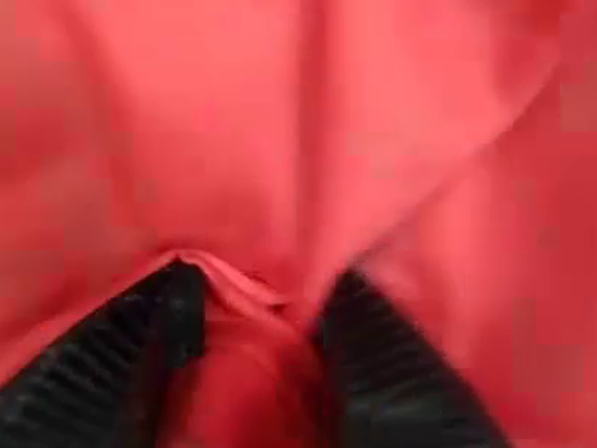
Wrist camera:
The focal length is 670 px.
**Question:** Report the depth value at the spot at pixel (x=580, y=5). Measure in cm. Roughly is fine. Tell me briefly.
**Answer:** The range from the camera to the spot at pixel (x=580, y=5) is 12 centimetres.

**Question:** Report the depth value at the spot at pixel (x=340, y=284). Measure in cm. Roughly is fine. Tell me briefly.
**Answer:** The range from the camera to the spot at pixel (x=340, y=284) is 12 centimetres.

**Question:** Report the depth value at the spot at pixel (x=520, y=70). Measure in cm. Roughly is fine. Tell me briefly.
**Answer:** The range from the camera to the spot at pixel (x=520, y=70) is 12 centimetres.

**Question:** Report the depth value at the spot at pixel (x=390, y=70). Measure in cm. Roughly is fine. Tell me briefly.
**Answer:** The range from the camera to the spot at pixel (x=390, y=70) is 12 centimetres.

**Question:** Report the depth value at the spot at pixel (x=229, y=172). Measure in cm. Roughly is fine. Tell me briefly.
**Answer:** The range from the camera to the spot at pixel (x=229, y=172) is 12 centimetres.

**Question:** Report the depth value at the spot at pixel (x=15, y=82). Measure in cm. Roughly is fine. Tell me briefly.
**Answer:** The range from the camera to the spot at pixel (x=15, y=82) is 11 centimetres.

